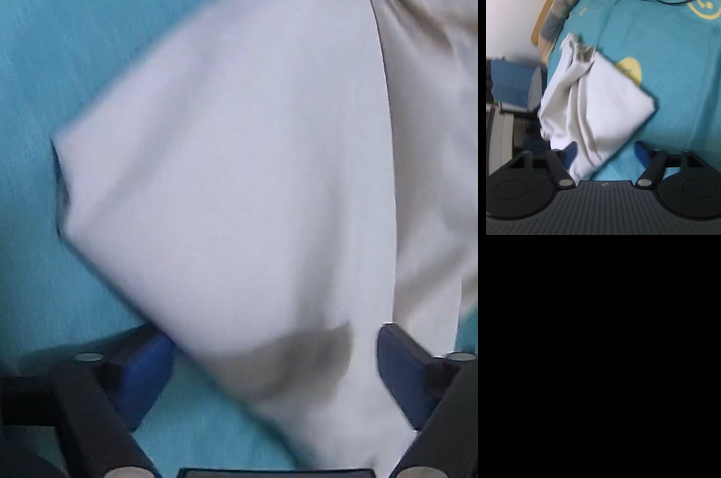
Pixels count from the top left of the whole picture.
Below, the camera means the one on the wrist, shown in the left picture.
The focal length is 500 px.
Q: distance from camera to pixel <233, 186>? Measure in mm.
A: 146 mm
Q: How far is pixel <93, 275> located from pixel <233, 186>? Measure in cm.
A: 4.8 cm
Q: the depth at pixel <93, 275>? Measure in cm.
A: 13.3 cm
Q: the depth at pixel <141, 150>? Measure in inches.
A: 5.2 in
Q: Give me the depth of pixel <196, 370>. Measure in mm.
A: 158 mm
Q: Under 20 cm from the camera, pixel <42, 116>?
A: yes
